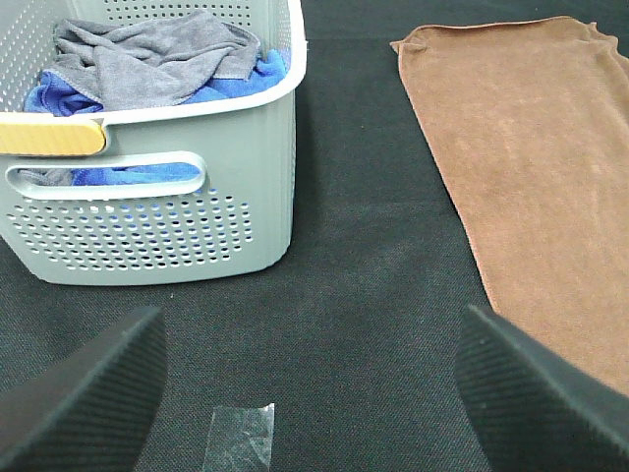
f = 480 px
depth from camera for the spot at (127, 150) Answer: In camera coordinates, the spot at (127, 150) has a depth of 11.6in.
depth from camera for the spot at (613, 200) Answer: In camera coordinates, the spot at (613, 200) has a depth of 19.7in.
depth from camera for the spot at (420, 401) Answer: In camera coordinates, the spot at (420, 401) has a depth of 14.3in.
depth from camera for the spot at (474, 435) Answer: In camera coordinates, the spot at (474, 435) has a depth of 13.7in.
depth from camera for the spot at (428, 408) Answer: In camera coordinates, the spot at (428, 408) has a depth of 14.2in.
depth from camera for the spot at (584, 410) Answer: In camera coordinates, the spot at (584, 410) has a depth of 3.0in.
